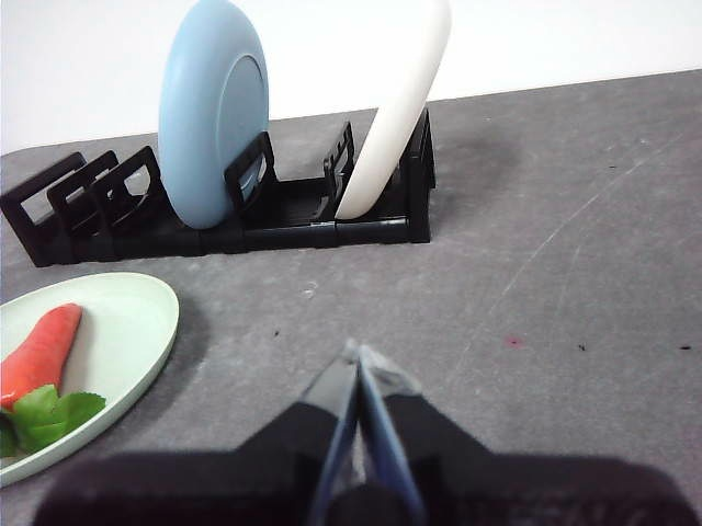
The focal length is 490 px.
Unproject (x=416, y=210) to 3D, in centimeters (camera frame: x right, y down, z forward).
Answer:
(4.6, -4.1, 40.2)

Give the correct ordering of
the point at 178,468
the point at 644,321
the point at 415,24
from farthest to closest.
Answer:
1. the point at 415,24
2. the point at 644,321
3. the point at 178,468

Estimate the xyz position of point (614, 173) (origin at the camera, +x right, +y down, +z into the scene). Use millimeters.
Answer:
(229, -79, 447)

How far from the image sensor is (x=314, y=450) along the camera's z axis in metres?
0.08

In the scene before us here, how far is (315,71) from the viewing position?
0.73m

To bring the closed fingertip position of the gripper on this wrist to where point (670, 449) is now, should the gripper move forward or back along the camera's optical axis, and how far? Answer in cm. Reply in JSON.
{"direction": "forward", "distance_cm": 9.1}

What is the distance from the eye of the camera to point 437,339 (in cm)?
31.4

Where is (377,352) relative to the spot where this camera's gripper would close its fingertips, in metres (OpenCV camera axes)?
(0.012, 0.032, 0.179)

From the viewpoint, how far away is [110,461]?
56 millimetres

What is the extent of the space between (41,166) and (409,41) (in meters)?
0.75

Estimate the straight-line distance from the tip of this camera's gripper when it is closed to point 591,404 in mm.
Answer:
174

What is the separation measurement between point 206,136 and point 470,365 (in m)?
0.25

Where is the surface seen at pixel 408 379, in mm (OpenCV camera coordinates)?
(29, 69, 290)

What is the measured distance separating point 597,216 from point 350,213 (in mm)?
197

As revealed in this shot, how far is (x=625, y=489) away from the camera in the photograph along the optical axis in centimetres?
5.4

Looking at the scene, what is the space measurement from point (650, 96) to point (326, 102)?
43.4cm

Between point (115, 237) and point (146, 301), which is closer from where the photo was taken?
point (146, 301)

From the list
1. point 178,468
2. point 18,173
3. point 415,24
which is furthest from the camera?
point 18,173

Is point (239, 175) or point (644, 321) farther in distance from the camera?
point (239, 175)

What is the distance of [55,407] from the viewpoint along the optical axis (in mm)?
269

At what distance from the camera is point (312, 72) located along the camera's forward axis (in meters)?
0.74

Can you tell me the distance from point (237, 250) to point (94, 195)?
0.14m

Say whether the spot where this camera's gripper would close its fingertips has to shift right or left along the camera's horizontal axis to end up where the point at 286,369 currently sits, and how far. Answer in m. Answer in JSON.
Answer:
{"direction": "left", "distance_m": 0.046}

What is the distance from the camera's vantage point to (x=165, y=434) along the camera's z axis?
290 millimetres

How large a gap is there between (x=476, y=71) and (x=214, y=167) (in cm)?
44.6

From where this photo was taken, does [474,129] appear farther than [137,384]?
Yes

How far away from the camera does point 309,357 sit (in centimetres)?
32.0
